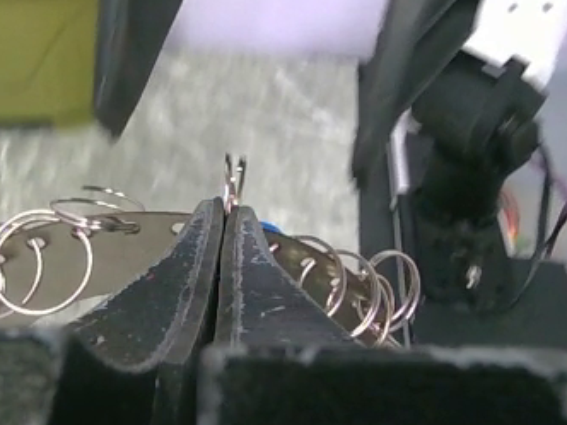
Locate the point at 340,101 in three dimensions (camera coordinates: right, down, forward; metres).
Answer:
(0.058, -0.114, 0.683)

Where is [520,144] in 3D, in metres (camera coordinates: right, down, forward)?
(0.162, -0.047, 0.461)

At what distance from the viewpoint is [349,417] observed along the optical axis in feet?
0.107

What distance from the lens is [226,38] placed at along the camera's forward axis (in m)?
0.793

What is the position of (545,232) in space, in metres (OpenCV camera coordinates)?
(0.209, 0.015, 0.547)

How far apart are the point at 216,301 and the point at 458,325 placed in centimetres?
40.9

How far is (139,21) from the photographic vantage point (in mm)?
170

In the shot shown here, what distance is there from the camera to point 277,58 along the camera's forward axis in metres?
0.739

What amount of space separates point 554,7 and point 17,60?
16.30 inches

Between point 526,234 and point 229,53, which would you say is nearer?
point 526,234

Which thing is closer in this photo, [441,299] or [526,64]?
[526,64]

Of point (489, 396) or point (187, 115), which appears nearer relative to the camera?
point (489, 396)

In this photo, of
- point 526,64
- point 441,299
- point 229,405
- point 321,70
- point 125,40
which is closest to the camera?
point 229,405

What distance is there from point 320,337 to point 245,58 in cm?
68.3

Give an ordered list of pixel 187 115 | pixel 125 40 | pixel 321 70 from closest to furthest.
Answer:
pixel 125 40
pixel 187 115
pixel 321 70

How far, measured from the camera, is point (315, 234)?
0.540 metres

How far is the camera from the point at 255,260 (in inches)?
4.26

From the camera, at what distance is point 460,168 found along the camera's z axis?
50.2 centimetres

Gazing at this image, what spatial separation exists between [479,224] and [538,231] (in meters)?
0.053

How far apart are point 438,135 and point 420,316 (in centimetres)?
12.9

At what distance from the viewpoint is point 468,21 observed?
189mm

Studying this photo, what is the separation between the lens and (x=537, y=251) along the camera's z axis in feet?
1.748

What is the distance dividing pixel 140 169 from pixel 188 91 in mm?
130
